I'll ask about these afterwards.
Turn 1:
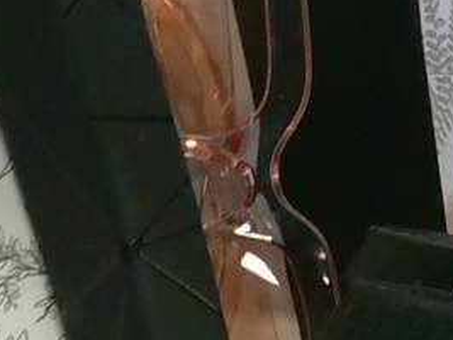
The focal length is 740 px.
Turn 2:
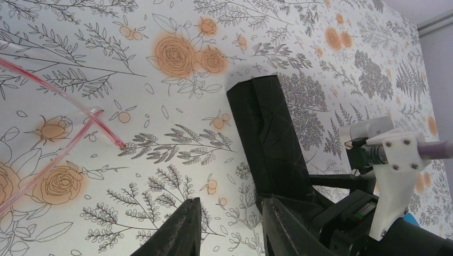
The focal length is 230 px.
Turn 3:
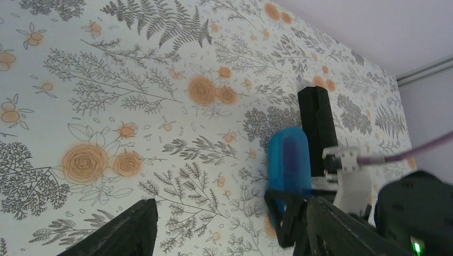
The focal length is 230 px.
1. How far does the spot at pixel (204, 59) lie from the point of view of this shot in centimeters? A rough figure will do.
35 cm
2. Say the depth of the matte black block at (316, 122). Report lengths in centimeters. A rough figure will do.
40 cm
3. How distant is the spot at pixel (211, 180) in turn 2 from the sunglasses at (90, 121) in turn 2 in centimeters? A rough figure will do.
11 cm
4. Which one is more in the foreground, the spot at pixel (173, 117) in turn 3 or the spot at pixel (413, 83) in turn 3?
the spot at pixel (173, 117) in turn 3
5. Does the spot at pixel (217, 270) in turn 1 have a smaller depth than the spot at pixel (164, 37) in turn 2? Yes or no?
yes
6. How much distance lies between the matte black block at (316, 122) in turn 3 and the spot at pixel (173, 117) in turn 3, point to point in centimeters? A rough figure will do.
25 cm
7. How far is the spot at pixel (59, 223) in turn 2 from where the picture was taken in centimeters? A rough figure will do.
16 cm
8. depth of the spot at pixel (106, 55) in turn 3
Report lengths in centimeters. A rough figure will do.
28 cm
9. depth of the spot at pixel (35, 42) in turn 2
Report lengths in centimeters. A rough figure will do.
17 cm
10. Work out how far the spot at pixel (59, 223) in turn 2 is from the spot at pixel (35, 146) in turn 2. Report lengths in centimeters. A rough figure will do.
6 cm
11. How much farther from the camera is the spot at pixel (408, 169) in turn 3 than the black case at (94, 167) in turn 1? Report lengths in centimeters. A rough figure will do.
45 cm
